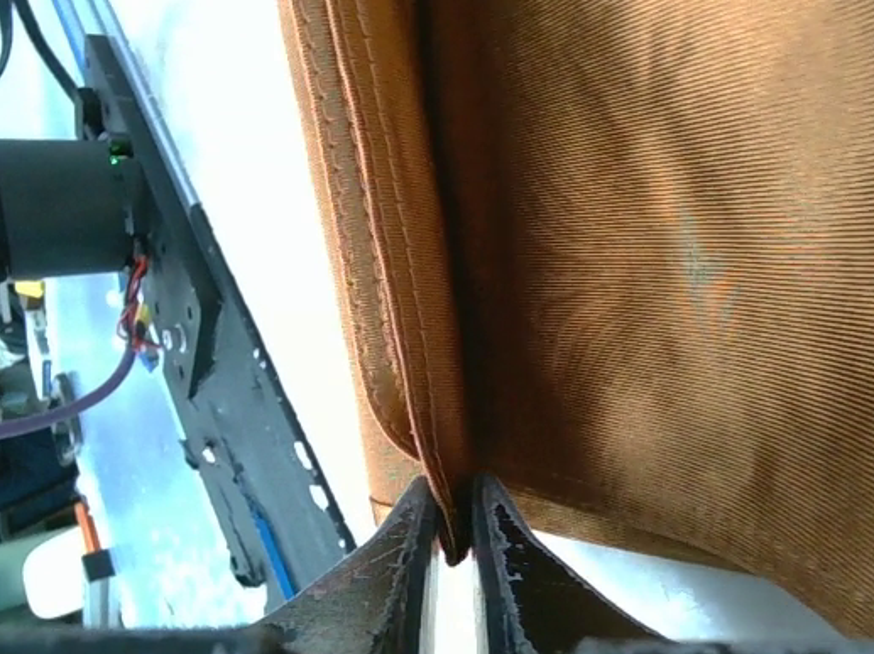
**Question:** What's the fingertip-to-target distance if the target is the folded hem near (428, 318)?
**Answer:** 0.035 m

